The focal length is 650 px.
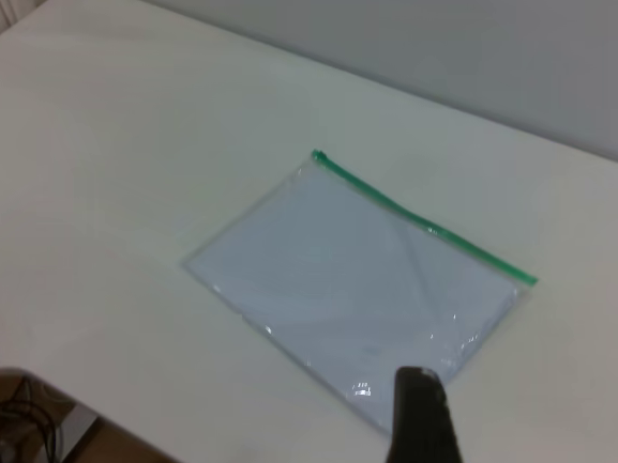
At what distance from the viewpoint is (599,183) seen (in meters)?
0.788

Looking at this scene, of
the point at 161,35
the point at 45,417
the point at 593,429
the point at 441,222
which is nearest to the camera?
the point at 593,429

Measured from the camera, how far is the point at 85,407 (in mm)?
651

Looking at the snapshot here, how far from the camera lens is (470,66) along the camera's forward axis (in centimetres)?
82.1

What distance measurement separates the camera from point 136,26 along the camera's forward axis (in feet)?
3.325

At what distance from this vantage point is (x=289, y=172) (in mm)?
820

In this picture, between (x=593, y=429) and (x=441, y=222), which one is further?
(x=441, y=222)

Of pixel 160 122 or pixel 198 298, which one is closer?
pixel 198 298

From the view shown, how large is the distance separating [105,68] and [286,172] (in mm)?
340

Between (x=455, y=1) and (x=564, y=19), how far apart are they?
0.123 m

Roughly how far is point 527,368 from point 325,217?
0.277 metres

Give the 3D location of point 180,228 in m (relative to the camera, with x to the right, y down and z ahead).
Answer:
(-0.153, -0.004, 0.774)

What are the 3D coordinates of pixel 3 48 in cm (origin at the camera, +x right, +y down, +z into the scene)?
(-46.1, -27.7, 99.1)

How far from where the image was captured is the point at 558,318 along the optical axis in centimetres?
68.1

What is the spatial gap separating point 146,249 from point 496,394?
414 millimetres

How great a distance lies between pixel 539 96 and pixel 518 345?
321 millimetres

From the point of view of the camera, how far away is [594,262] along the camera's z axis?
71.9 cm

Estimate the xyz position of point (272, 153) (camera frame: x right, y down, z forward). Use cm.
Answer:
(-4.7, -10.1, 84.1)

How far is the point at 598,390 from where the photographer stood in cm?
63.2

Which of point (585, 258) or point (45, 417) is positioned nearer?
point (585, 258)

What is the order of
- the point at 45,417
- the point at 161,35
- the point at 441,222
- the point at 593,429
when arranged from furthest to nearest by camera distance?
the point at 45,417
the point at 161,35
the point at 441,222
the point at 593,429

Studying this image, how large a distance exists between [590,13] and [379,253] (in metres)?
0.334

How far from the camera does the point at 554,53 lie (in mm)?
747
